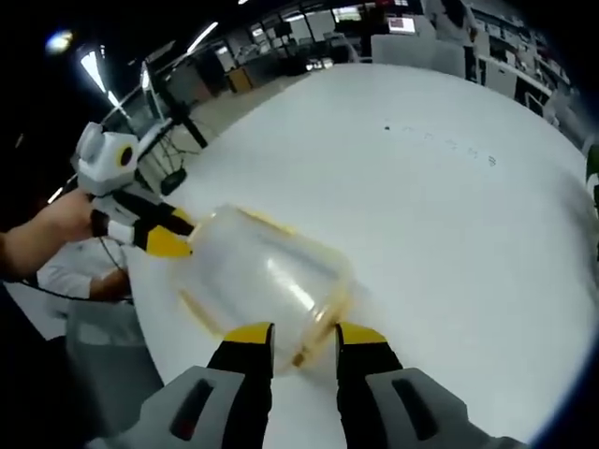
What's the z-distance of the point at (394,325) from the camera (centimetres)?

Roughly 16.3 cm

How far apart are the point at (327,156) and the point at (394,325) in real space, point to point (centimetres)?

Roughly 27.3 cm

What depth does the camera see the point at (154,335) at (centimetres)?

Roughly 23.1 cm

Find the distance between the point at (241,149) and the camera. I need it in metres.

Roughly 0.440 m

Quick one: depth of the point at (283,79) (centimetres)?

Roughly 339.0 cm

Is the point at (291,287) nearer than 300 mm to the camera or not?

Yes

